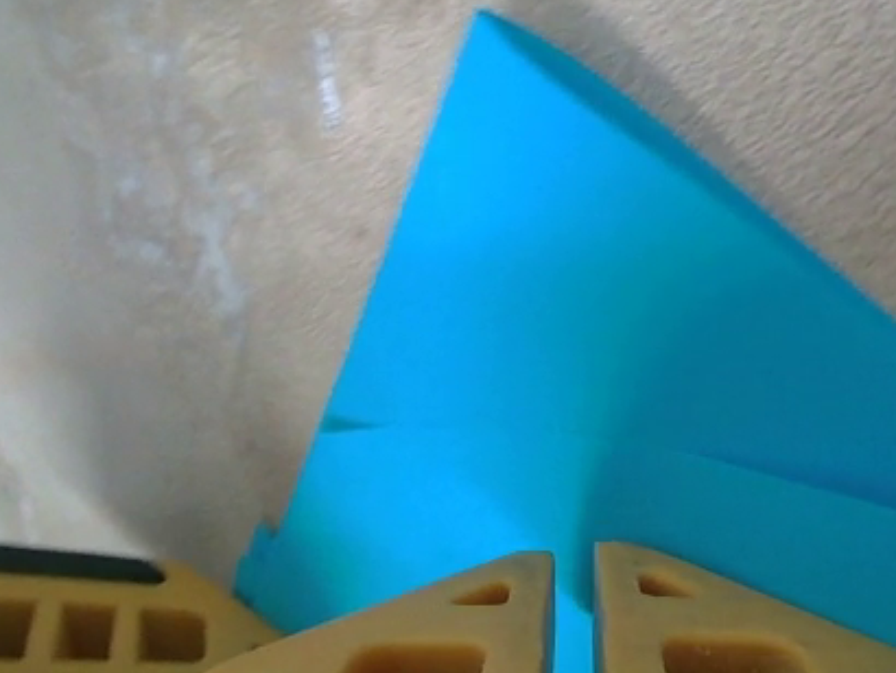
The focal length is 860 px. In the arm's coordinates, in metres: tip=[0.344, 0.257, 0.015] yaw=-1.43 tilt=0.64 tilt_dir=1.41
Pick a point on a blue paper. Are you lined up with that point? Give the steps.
Blue paper: pixel (599, 350)
Where the gripper would land if it went straight down: (589, 575)
Gap right in the picture: about 0.002 m
Gap up in the picture: about 0.028 m
Picture right, in the arm's axes = (cos(yaw), sin(yaw)) = (cos(-1.43), sin(-1.43)) = (0.140, -0.990)
Picture up, in the arm's axes = (-sin(yaw), cos(yaw)) = (0.990, 0.140)
Move = gap right * picture right + gap up * picture up = 0.002 * (0.140, -0.990) + 0.028 * (0.990, 0.140) = (0.028, 0.002) m
Target = tip + move = (0.344, 0.257) + (0.028, 0.002) = (0.372, 0.259) m
Distance to move = sqrt(0.028^2 + 0.002^2) = 0.028 m
Lined up (within 0.02 m)? 0.028 >= 0.02, so no
